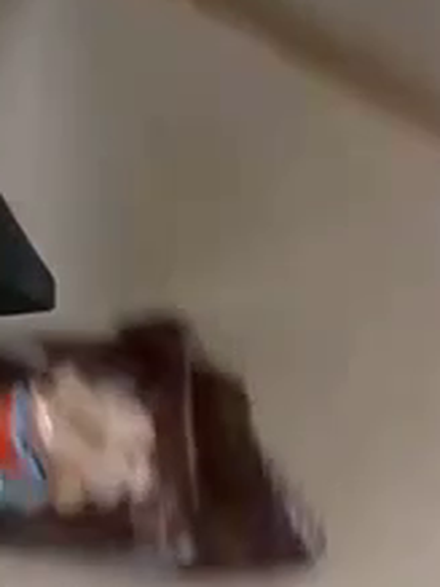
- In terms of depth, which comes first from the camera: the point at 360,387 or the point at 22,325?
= point at 360,387
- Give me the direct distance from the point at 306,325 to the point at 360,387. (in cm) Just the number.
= 1.0
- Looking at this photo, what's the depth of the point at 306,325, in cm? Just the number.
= 10.8
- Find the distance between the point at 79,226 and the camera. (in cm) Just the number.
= 12.2
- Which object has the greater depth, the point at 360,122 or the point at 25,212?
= point at 25,212
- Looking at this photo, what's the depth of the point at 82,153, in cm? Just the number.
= 12.2
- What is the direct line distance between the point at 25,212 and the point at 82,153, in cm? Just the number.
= 1.2
